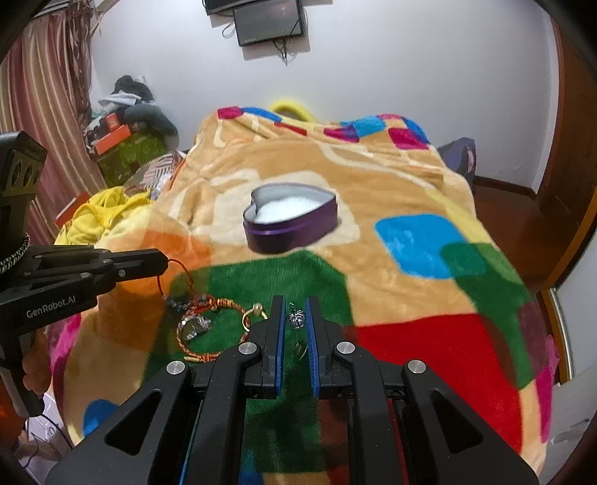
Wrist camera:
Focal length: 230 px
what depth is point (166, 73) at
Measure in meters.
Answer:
I'd estimate 1.129 meters.
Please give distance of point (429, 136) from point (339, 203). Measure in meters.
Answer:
Estimated: 1.365 meters.
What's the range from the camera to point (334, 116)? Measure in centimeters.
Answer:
Looks like 123.7 centimeters.
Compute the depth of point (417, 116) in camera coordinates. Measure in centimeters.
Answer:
Close to 108.9 centimeters.
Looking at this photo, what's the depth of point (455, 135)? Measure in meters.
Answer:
Depth: 1.083 meters.
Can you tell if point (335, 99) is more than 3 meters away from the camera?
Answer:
Nope.
